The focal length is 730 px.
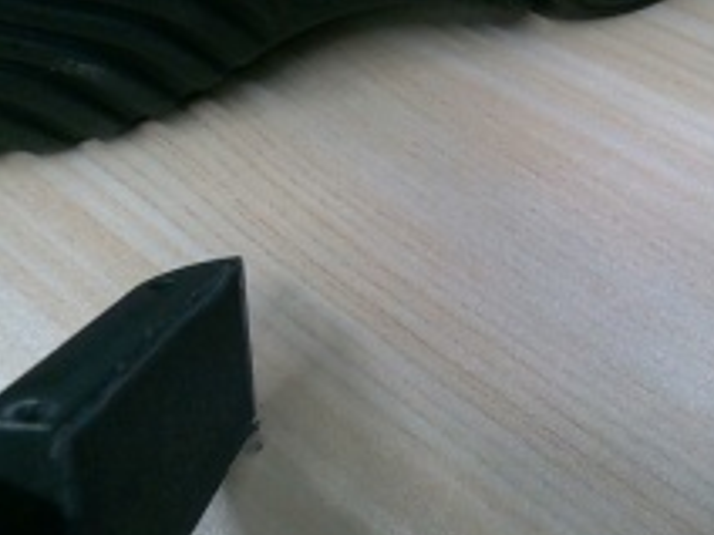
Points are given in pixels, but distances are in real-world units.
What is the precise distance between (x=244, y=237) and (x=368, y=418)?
36 mm

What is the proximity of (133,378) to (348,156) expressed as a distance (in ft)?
0.214

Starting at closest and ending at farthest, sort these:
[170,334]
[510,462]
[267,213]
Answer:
1. [170,334]
2. [510,462]
3. [267,213]

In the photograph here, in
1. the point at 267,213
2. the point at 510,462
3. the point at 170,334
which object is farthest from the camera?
the point at 267,213

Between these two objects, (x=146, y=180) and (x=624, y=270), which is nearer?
(x=624, y=270)

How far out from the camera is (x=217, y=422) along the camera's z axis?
0.080 metres

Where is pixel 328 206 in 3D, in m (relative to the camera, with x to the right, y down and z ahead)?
(-0.004, -0.010, 0.119)

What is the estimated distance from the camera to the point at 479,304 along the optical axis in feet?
0.352

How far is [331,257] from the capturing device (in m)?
0.115

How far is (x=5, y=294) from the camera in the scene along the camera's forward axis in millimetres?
122

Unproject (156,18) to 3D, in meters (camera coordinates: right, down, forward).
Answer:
(-0.028, -0.036, 0.110)

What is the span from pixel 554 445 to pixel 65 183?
0.088m

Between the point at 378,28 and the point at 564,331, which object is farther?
the point at 378,28

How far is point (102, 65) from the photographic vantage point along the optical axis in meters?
0.114

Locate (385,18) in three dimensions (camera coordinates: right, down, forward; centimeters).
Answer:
(0.5, -4.6, 13.3)

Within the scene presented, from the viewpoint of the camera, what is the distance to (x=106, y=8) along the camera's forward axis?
0.108m

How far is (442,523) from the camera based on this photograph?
9.6 centimetres

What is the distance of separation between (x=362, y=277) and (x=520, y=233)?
2.5 centimetres

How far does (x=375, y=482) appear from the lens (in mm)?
100

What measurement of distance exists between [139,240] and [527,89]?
67mm

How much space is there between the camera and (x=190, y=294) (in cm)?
7.8
